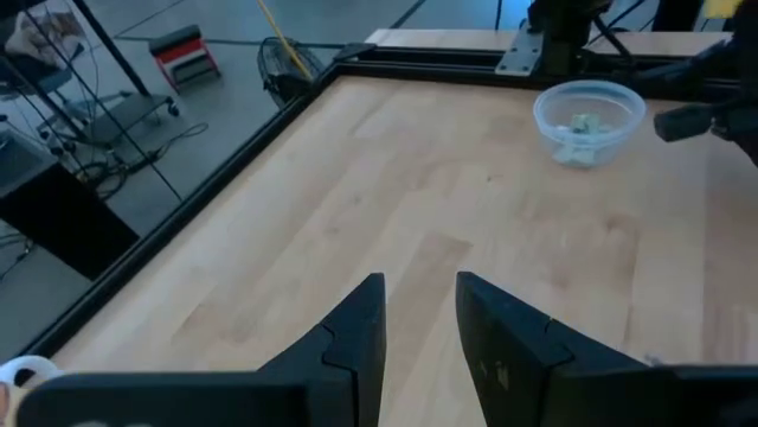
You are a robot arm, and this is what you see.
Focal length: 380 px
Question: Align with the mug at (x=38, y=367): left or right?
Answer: left

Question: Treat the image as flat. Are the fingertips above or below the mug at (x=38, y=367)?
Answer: above

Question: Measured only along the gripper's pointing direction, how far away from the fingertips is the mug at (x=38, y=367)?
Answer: 152 mm

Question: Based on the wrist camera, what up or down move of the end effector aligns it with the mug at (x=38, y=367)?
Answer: down: 165 mm

